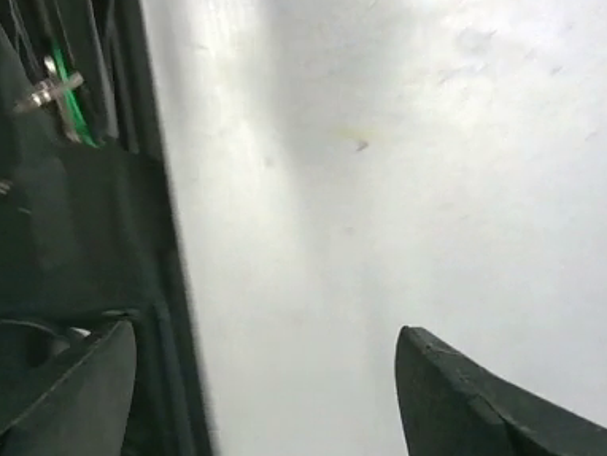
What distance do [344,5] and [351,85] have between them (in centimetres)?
4.1

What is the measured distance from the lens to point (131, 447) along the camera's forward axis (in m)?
0.339

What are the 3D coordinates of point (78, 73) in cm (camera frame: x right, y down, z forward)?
(-5.3, -3.6, 14.7)

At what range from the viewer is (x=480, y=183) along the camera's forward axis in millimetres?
325

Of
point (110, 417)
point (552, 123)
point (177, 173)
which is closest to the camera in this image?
point (110, 417)

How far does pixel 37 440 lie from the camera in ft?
0.281

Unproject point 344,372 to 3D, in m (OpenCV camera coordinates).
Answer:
(0.022, 0.079, 0.338)

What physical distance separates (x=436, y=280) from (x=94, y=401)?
24.1 cm

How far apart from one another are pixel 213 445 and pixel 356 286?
123 mm

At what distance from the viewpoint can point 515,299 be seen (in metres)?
0.326

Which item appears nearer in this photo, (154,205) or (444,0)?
(444,0)

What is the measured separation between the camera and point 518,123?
1.056 feet

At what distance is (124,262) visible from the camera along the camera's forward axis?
352 millimetres

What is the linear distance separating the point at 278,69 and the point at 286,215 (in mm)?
77

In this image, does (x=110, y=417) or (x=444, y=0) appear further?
(x=444, y=0)

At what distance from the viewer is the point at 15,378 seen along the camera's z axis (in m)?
0.361

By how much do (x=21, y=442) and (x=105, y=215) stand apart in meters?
0.284

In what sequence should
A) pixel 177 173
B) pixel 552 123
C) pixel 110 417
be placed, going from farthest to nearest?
1. pixel 177 173
2. pixel 552 123
3. pixel 110 417

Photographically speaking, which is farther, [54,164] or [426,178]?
[54,164]

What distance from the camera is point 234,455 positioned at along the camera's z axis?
34.9cm

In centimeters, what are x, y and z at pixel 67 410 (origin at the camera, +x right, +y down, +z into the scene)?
(-3.9, 3.0, 9.9)

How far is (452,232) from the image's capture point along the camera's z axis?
328 millimetres

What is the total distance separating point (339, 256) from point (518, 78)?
12.7cm
